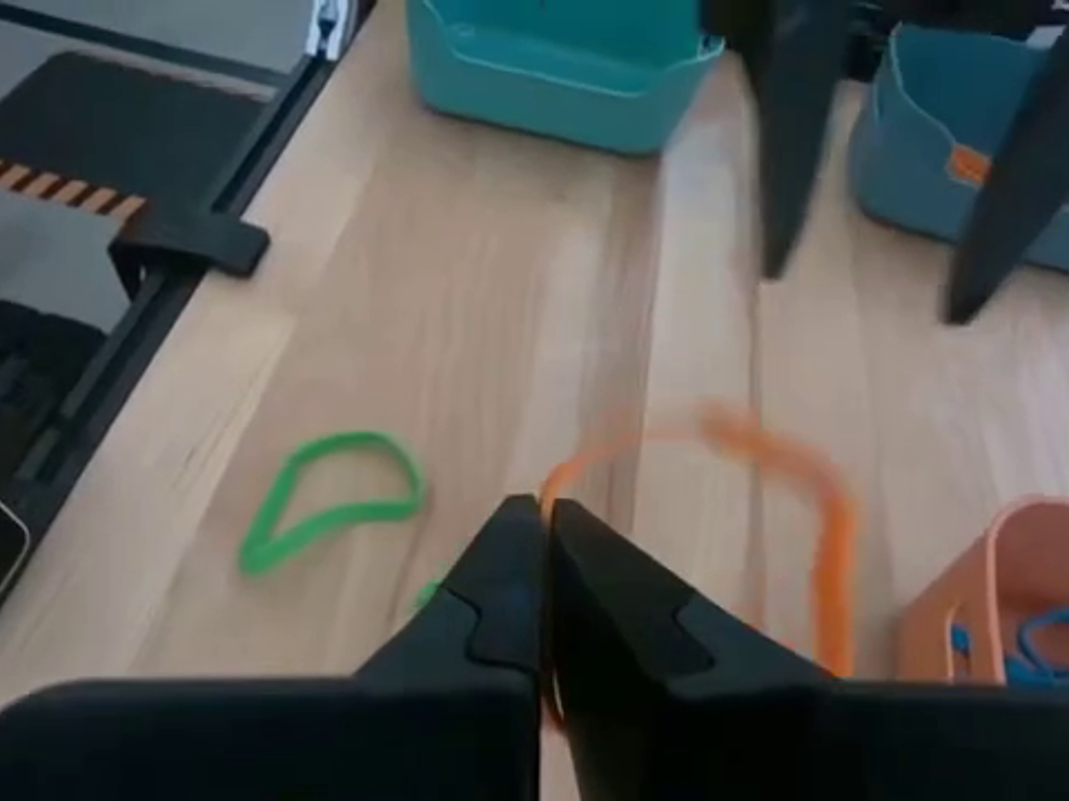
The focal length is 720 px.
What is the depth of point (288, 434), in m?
0.25
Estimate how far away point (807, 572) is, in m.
0.25
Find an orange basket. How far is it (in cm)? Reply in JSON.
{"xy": [1061, 555], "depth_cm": 21.4}
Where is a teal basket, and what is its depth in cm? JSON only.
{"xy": [580, 56], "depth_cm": 40.5}
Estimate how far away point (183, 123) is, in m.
1.53
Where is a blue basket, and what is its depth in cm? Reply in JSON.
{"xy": [952, 78], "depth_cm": 37.2}
